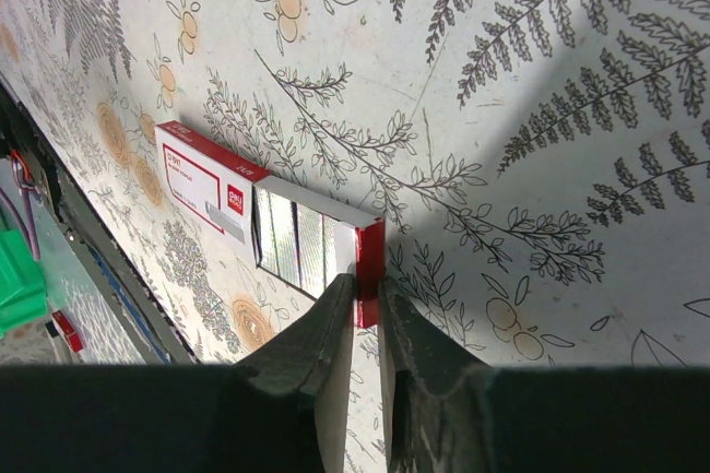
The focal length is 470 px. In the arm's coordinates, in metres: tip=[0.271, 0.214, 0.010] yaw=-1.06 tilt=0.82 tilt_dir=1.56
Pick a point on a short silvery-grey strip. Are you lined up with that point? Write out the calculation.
Short silvery-grey strip: at (281, 204)
Going straight down, the gripper lands at: (378, 275)
Error right in the picture ≈ -0.036 m
Error up in the picture ≈ 0.018 m
Picture right, in the arm's axes = (cos(yaw), sin(yaw)) = (cos(-1.06), sin(-1.06)) = (0.489, -0.872)
Picture up, in the arm's axes = (-sin(yaw), cos(yaw)) = (0.872, 0.489)
Move = error right × picture right + error up × picture up = -0.036 × (0.489, -0.872) + 0.018 × (0.872, 0.489) = (-0.002, 0.040) m
Goal = tip + move = (0.271, 0.214) + (-0.002, 0.040) = (0.269, 0.254) m
Distance to move = √((-0.002)² + 0.040²) = 0.040 m
Lined up (within 0.02 m)? 0.040 ≥ 0.02, so no
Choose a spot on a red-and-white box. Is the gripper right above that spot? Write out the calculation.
Red-and-white box: at (211, 177)
Going straight down, the gripper lands at: (378, 275)
Error right in the picture ≈ -0.078 m
Error up in the picture ≈ 0.017 m
Picture right, in the arm's axes = (cos(yaw), sin(yaw)) = (cos(-1.06), sin(-1.06)) = (0.489, -0.872)
Picture up, in the arm's axes = (-sin(yaw), cos(yaw)) = (0.872, 0.489)
Move = error right × picture right + error up × picture up = -0.078 × (0.489, -0.872) + 0.017 × (0.872, 0.489) = (-0.023, 0.076) m
Goal = tip + move = (0.271, 0.214) + (-0.023, 0.076) = (0.248, 0.290) m
Distance to move = √((-0.023)² + 0.076²) = 0.079 m
Lined up (within 0.02 m)? 0.079 ≥ 0.02, so no
